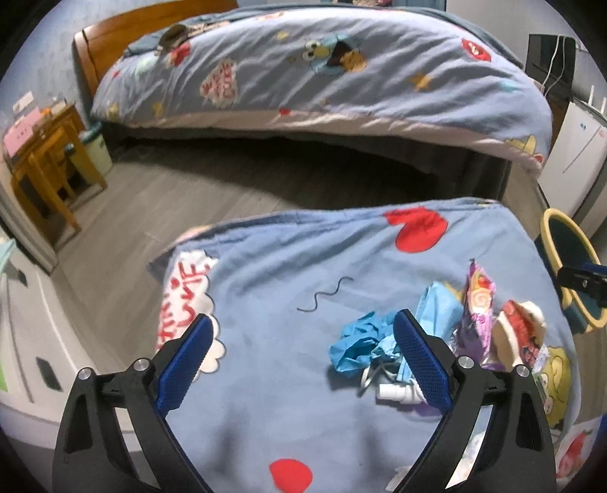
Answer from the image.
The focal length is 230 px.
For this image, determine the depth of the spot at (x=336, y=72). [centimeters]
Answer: 39.8 centimeters.
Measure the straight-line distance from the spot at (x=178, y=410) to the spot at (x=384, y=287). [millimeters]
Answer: 230 millimeters.
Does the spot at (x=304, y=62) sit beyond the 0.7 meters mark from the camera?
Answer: Nope.
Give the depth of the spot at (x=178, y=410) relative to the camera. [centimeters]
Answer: 14.7 centimeters.
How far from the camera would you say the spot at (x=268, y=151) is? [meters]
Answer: 0.799 meters.
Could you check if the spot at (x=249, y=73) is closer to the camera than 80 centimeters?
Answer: Yep.
